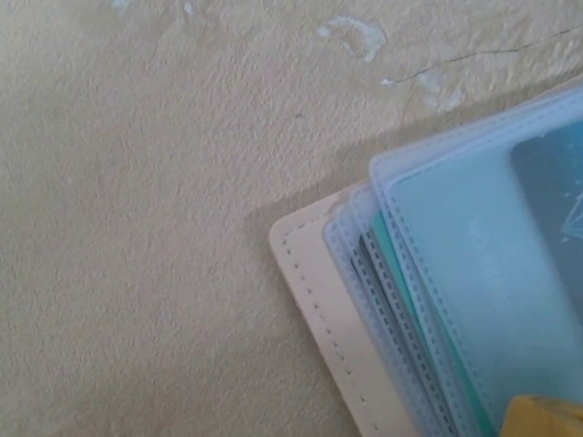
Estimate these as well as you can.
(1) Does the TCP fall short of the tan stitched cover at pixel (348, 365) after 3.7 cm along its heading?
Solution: no
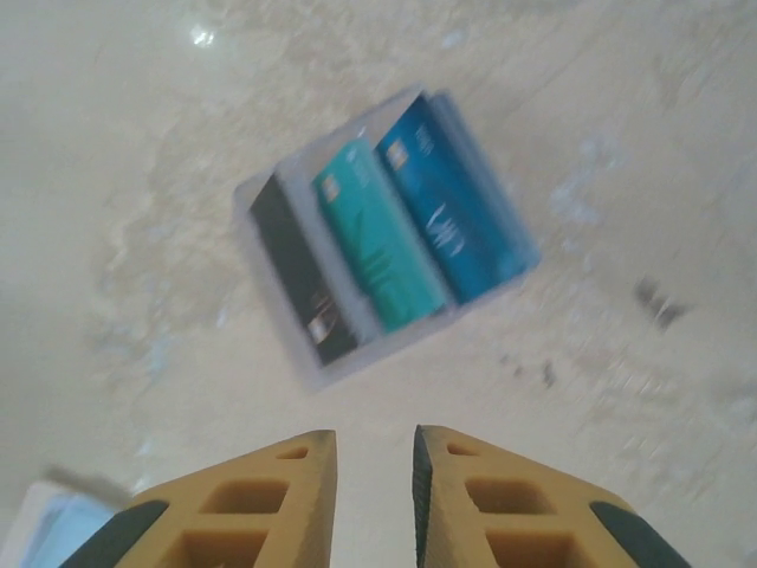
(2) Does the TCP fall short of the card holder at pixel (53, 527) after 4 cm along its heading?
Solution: yes
